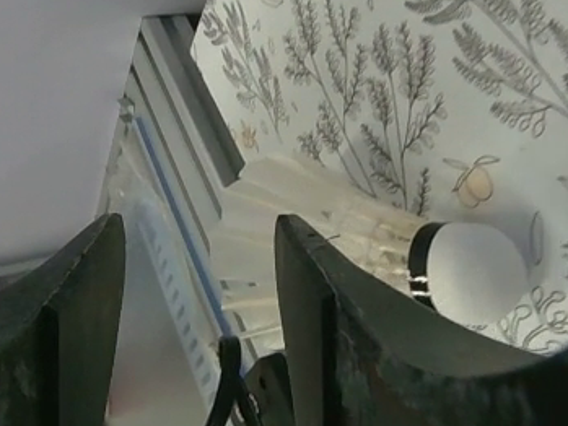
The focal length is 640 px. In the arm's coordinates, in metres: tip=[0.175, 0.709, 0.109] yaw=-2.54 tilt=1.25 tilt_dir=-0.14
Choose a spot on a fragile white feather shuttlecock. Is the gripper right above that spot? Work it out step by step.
Fragile white feather shuttlecock: at (463, 270)
Going straight down, the gripper lands at: (466, 192)
Offset right in the picture ≈ 0.020 m
Offset up in the picture ≈ -0.014 m
Picture right, in the arm's axes = (cos(yaw), sin(yaw)) = (cos(-2.54), sin(-2.54)) = (-0.824, -0.566)
Picture up, in the arm's axes = (-sin(yaw), cos(yaw)) = (0.566, -0.824)
Move = offset right * picture right + offset up * picture up = 0.020 * (-0.824, -0.566) + (-0.014) * (0.566, -0.824) = (-0.024, 0.000) m
Goal = tip + move = (0.175, 0.709) + (-0.024, 0.000) = (0.151, 0.709) m
Distance to move = sqrt((-0.024)^2 + 0.000^2) = 0.024 m
Lined up (within 0.02 m)? 0.024 >= 0.02, so no
